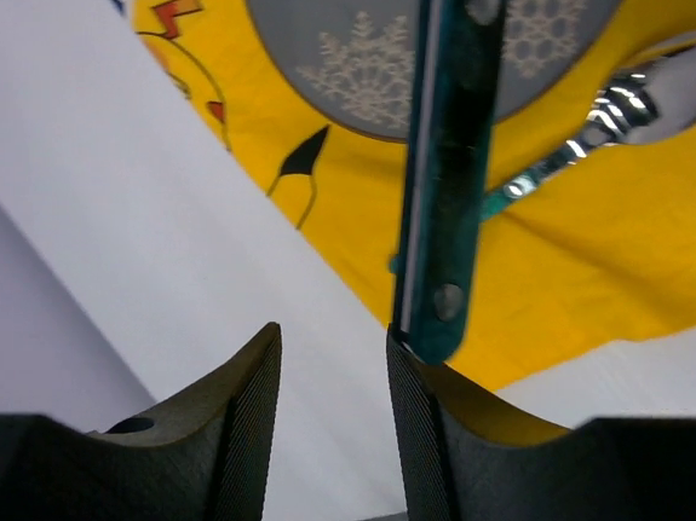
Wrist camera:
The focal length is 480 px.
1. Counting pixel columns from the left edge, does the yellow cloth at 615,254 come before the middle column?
no
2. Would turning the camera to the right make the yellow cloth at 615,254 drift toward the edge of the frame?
no
